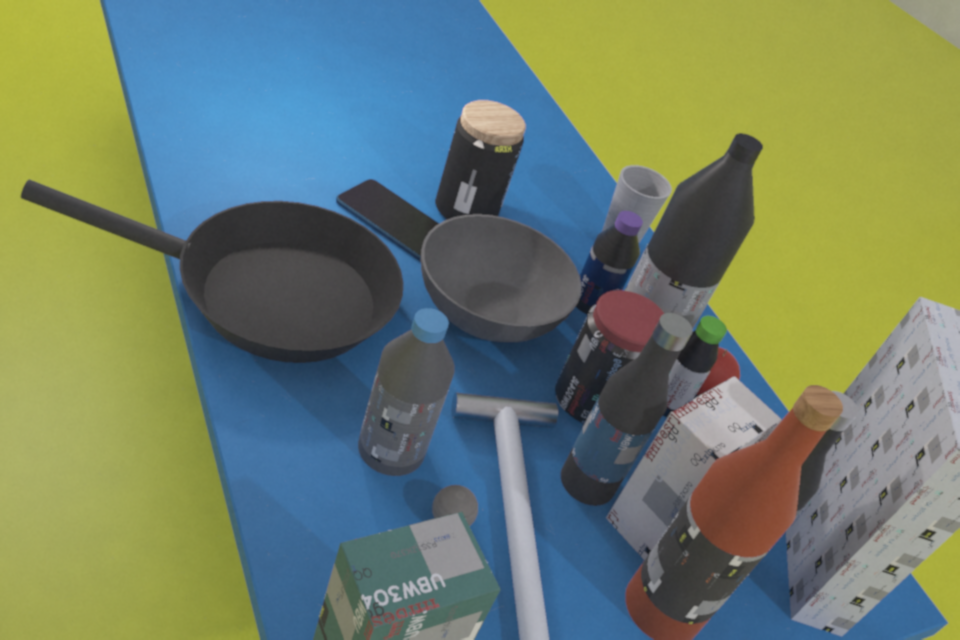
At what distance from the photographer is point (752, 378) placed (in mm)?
1141

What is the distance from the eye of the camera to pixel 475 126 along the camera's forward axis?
111.3 centimetres

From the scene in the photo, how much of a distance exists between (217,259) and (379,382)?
0.315 m

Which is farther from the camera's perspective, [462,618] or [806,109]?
[806,109]

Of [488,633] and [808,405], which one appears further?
[488,633]

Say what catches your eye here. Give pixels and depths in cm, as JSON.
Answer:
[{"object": "jar", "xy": [604, 348], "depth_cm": 93.4}]

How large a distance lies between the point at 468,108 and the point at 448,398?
0.377m

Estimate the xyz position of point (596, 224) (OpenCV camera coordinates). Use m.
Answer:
(0.163, -0.134, 1.293)

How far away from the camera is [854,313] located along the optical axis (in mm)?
2388

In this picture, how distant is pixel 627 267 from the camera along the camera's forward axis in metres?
1.095

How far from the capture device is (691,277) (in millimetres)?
970

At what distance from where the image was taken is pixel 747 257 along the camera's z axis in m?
2.446

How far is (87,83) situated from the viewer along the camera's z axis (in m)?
2.243

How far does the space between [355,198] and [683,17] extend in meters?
2.713

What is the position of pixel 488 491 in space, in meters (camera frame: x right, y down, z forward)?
(0.008, 0.170, 0.912)

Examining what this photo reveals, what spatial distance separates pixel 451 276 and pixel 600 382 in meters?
0.251

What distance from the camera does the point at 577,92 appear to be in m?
2.864

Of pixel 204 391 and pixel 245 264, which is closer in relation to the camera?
pixel 204 391
